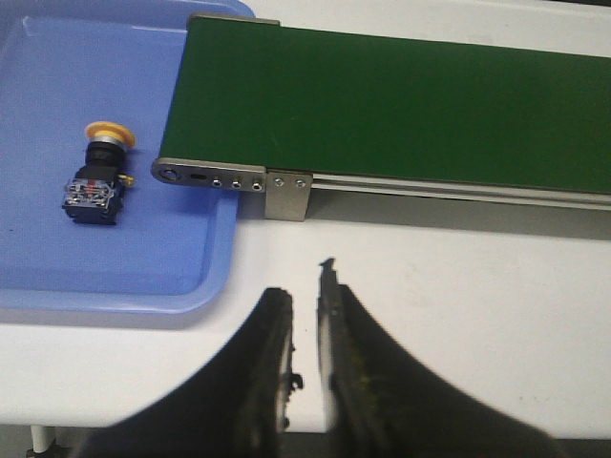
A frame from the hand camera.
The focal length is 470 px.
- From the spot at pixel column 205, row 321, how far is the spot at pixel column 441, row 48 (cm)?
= 30.4
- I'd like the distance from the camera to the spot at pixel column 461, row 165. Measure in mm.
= 353
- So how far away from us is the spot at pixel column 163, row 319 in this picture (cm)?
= 34.0
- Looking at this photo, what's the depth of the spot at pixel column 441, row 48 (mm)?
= 415
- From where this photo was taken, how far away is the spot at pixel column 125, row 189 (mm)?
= 389
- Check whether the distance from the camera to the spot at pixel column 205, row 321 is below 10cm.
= no
